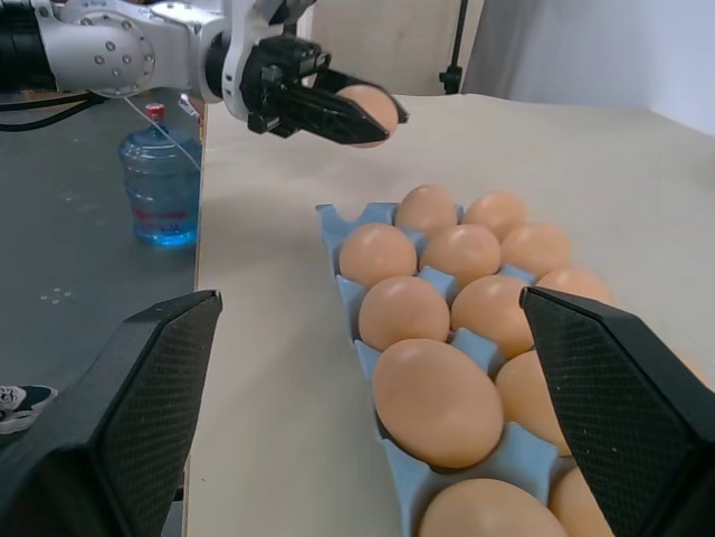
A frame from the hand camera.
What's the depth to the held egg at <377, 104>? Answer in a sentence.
Along the camera's viewing axis, the held egg at <377, 104> is 27.5 cm out.
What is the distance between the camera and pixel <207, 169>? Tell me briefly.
The z-distance from the camera to pixel <207, 169> is 39.8 cm.
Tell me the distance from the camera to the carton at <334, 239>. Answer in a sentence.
The camera is separated from the carton at <334, 239> by 25.2 cm.
